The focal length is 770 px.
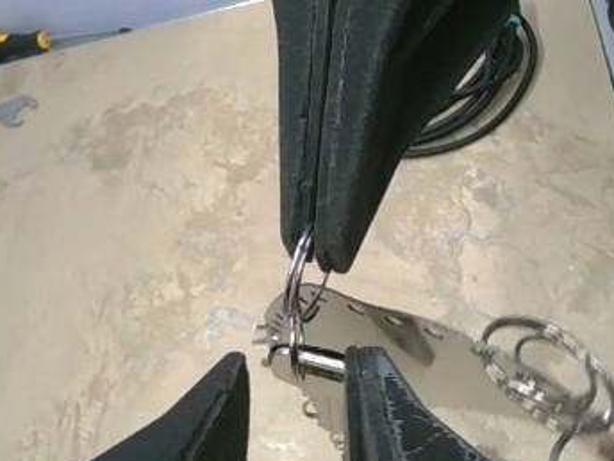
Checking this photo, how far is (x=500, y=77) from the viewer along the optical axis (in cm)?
54.8

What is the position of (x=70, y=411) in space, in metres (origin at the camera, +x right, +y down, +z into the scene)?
(-0.157, 0.120, 0.517)

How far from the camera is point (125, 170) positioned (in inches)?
25.40

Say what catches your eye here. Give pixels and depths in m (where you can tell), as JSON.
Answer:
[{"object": "keys", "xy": [579, 417], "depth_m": 0.397}, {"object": "keyring", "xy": [297, 283]}]

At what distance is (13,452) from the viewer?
20.19 inches

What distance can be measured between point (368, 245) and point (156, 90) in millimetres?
288

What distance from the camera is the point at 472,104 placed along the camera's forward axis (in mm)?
545

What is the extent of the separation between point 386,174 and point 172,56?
0.606m

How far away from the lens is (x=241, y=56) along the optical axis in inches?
27.02

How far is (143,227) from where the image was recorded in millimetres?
597

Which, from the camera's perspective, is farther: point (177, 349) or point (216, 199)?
point (216, 199)

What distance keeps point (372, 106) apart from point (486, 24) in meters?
0.047

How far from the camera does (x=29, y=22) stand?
0.838 m

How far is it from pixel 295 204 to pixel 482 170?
0.399 metres

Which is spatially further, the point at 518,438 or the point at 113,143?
the point at 113,143

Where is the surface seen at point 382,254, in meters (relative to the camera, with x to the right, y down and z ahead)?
(0.051, 0.016, 0.507)

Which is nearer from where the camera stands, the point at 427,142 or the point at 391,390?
the point at 391,390

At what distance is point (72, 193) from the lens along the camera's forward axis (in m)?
0.649
